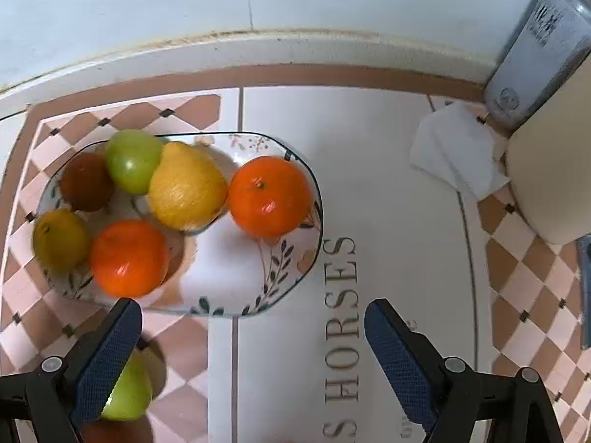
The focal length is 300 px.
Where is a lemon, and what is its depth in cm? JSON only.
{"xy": [186, 187], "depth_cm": 21.3}
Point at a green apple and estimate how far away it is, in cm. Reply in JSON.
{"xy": [132, 160], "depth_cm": 23.3}
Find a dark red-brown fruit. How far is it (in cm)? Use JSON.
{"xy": [86, 182], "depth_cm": 23.4}
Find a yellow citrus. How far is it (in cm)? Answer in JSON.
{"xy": [62, 238], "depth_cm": 21.6}
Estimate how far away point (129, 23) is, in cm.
26.8
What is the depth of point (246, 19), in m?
0.28
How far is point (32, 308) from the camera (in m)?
0.26
